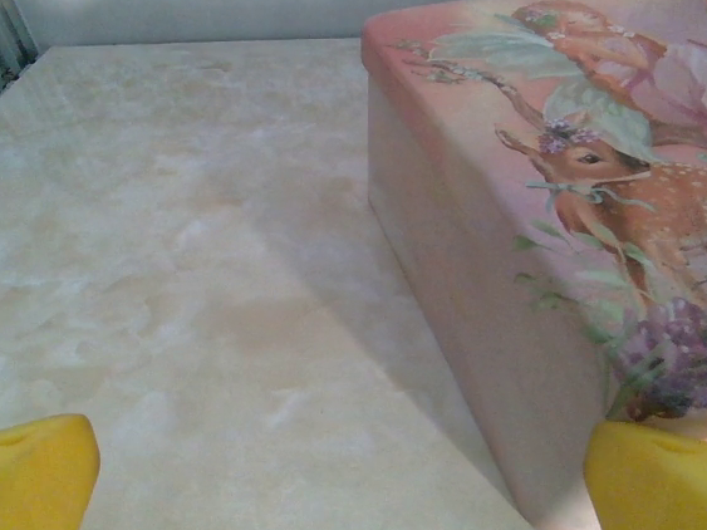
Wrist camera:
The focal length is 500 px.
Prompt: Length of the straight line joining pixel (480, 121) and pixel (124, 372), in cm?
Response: 15.4

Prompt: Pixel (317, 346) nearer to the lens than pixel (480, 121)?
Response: No

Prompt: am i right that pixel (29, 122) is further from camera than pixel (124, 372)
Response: Yes

